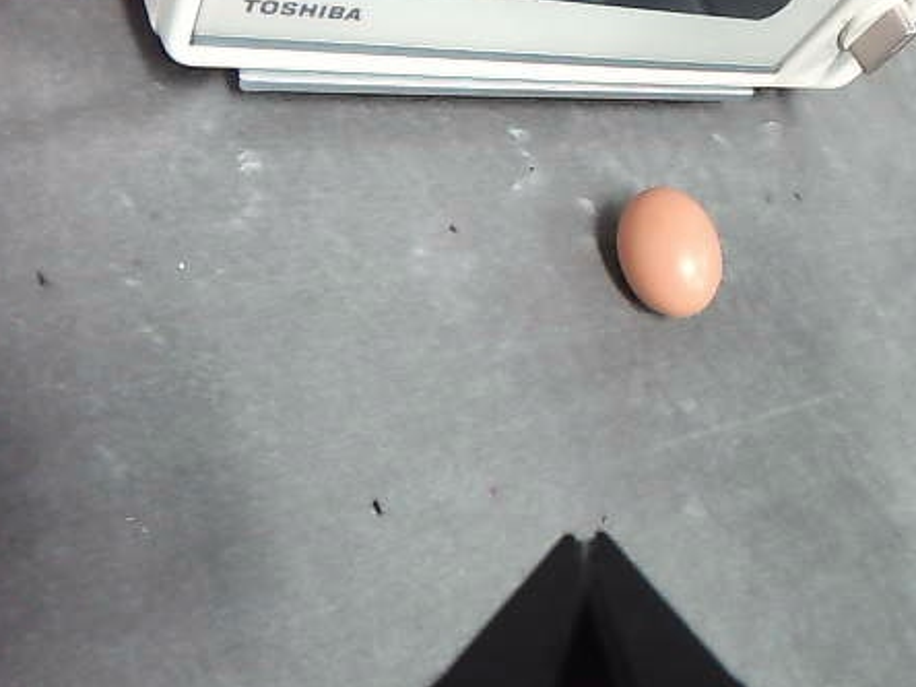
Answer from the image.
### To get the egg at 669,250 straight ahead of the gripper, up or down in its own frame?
down

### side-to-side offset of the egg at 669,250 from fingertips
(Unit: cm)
right by 3.4 centimetres

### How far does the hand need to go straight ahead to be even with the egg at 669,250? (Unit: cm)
27.7 centimetres

